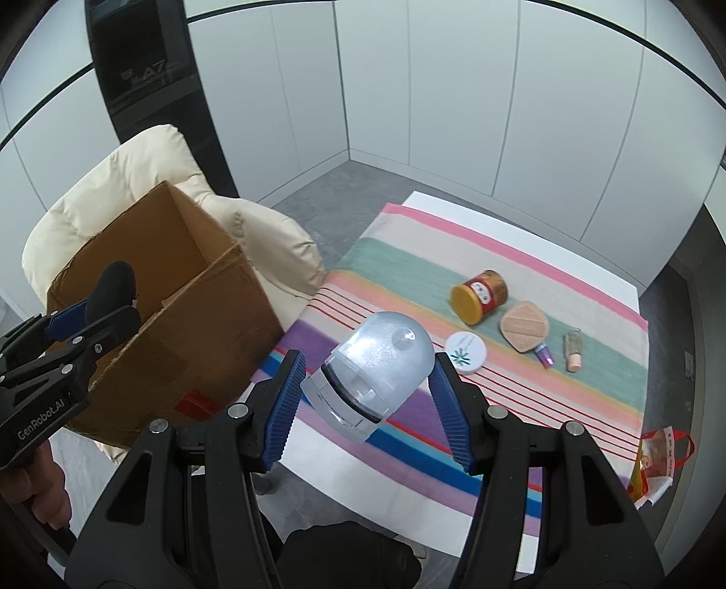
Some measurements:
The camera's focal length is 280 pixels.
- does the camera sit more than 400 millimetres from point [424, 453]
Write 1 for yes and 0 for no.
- 0
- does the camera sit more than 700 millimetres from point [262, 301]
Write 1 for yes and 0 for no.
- 0
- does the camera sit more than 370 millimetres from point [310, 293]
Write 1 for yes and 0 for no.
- 1
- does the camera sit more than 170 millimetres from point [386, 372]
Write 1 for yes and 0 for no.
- 0
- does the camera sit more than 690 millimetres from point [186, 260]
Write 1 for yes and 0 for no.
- 0
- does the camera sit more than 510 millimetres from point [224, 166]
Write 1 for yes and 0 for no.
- 1
